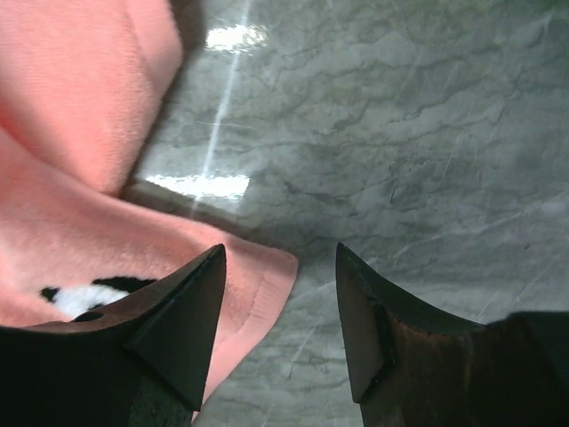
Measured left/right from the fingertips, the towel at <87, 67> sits 0.073 m to the left.
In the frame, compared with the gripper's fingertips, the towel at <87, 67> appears higher.
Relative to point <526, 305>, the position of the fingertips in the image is higher.
